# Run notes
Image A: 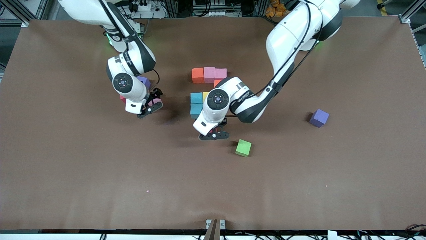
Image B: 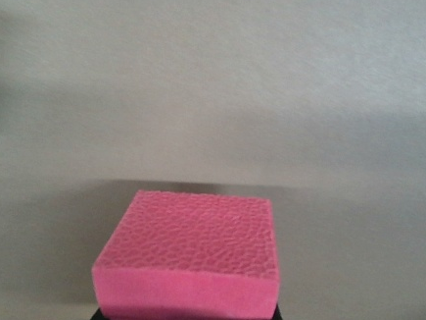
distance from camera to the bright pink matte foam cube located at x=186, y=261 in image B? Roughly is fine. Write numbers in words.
One hundred twenty-two millimetres
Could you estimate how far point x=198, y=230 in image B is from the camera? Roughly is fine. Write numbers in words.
One hundred forty-two millimetres
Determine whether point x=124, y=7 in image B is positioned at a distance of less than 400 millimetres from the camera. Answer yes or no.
Yes
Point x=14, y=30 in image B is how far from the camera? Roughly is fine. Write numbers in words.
One hundred eighty-nine millimetres
